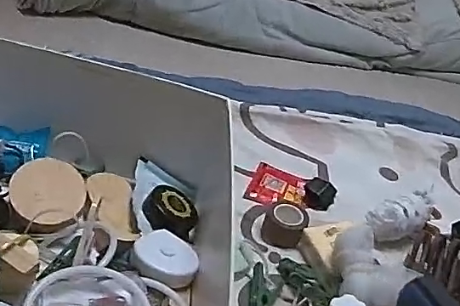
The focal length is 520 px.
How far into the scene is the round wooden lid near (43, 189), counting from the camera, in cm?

42.5 centimeters

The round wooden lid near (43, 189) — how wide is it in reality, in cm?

6.4 centimeters

